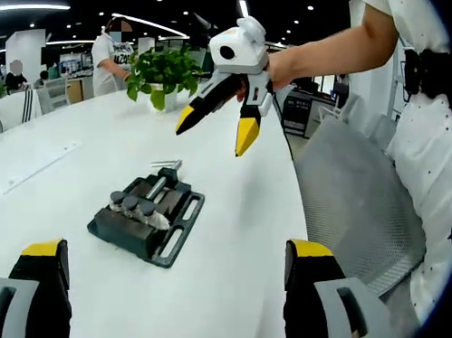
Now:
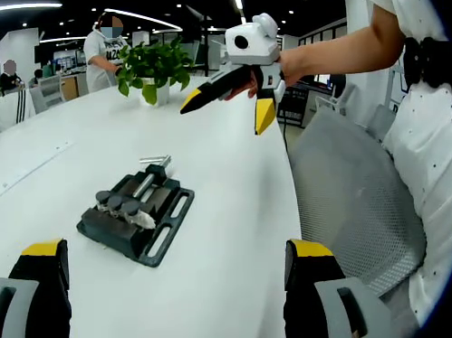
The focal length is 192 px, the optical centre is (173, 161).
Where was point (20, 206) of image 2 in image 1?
[27, 204]
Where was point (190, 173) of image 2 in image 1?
[201, 177]
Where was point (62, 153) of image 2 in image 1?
[70, 154]
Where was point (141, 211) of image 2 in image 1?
[157, 212]
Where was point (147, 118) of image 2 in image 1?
[155, 123]
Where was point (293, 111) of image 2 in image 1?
[297, 121]
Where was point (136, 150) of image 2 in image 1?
[145, 154]
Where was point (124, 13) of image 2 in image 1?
[131, 18]
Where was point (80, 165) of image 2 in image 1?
[89, 167]
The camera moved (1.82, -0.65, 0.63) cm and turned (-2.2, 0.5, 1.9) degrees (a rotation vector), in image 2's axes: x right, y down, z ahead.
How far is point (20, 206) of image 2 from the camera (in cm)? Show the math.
Same point in image 1: (27, 204)
Lens distortion: too large to triangulate
Estimated depth ≈ 28.9 cm
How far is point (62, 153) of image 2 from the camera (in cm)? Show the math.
Same point in image 1: (70, 154)
Lens distortion: too large to triangulate
Estimated depth ≈ 48.1 cm
